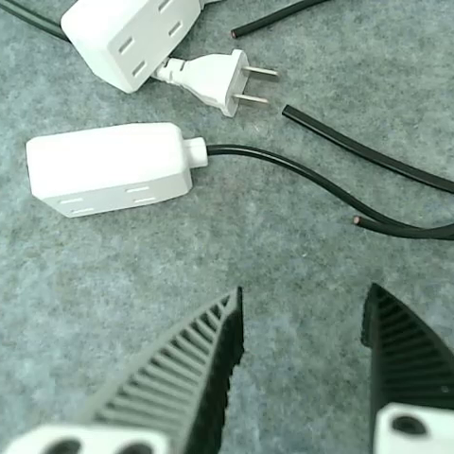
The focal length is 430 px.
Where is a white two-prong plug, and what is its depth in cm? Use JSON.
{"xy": [217, 78], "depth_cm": 16.8}
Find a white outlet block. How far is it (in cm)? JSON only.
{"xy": [124, 38], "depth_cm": 15.3}
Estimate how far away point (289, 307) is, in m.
0.16
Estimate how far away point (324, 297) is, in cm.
16.2
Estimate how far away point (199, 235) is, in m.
0.17
